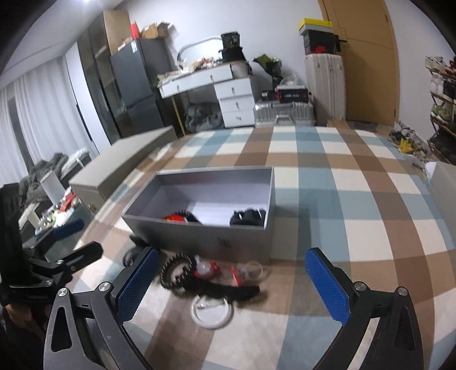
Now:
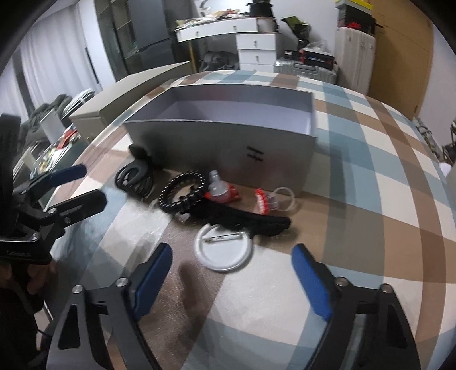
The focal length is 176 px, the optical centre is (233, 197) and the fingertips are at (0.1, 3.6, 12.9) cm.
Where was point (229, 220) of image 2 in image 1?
[213, 292]
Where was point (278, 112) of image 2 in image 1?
[247, 189]
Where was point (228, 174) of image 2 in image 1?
[210, 253]
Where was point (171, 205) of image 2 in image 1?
[170, 285]
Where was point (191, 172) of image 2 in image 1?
[181, 255]
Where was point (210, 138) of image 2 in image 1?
[189, 234]
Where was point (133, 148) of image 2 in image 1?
[133, 238]
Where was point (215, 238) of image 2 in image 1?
[205, 305]
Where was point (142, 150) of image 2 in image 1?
[140, 240]
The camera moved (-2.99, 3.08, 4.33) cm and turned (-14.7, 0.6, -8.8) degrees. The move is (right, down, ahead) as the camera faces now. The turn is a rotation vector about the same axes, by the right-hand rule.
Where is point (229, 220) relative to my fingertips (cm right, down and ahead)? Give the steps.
Match in image 1: (213, 292)
Lens distortion: too large to triangulate
Estimated depth ≈ 12.9 cm
Right of the camera = (x - centre x) × depth / focal length = (229 - 233) × 12.9 / 176 = -0.3 cm
Down from the camera = (y - centre y) × depth / focal length = (220 - 197) × 12.9 / 176 = 1.7 cm
Offset = (right, down, depth) - fingertips = (-0.3, 1.7, 12.9) - (0.1, 3.6, 12.9) = (-0.4, -1.9, 0.0) cm
Between the fingers? no
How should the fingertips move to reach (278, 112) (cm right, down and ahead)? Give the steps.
Match in image 1: (247, 189)
Lens distortion: too large to triangulate
Estimated depth ≈ 18.2 cm
Right of the camera ≈ 5.2 cm
Down from the camera ≈ -9.9 cm
Offset = (right, down, depth) - fingertips = (5.2, -9.9, 18.2) - (0.1, 3.6, 12.9) = (5.1, -13.5, 5.3) cm
Between the fingers? no
